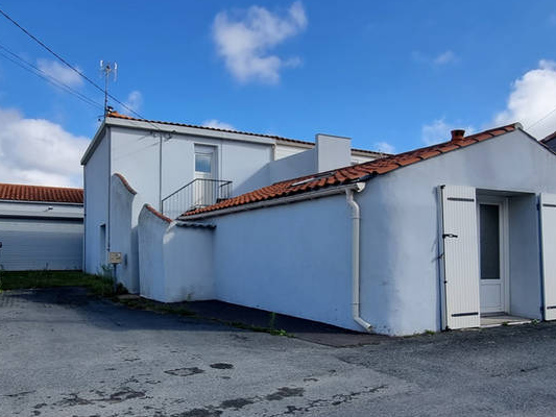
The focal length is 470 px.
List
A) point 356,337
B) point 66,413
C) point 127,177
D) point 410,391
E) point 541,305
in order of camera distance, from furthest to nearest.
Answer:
point 127,177 > point 541,305 > point 356,337 > point 410,391 > point 66,413

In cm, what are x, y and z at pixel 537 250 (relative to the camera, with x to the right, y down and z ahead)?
(466, 81, 876)

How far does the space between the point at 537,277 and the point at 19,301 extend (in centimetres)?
1126

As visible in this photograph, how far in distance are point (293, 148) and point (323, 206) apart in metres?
10.3

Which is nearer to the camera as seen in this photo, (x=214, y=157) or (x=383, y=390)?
(x=383, y=390)

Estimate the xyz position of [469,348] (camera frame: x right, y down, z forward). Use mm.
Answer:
(2542, 1903, 6309)

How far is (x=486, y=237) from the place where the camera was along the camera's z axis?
9.13m

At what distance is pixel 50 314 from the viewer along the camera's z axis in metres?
9.09

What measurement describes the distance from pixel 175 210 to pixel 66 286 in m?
4.58

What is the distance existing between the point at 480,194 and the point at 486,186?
0.48 meters

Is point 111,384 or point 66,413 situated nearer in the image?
point 66,413

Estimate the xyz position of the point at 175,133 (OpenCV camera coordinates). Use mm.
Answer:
(-3567, -2489, 16152)

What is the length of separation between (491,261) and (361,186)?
3.46 meters

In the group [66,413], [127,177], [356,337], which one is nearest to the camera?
[66,413]

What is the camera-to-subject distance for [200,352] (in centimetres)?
594

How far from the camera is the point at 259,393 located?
4281 millimetres

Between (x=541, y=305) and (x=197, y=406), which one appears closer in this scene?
(x=197, y=406)

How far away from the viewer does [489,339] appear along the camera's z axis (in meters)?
6.97

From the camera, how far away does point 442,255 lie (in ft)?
25.1

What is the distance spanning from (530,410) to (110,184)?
46.6ft

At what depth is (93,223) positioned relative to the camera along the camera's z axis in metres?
19.1

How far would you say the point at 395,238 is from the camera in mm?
7344

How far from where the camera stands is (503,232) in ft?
30.2
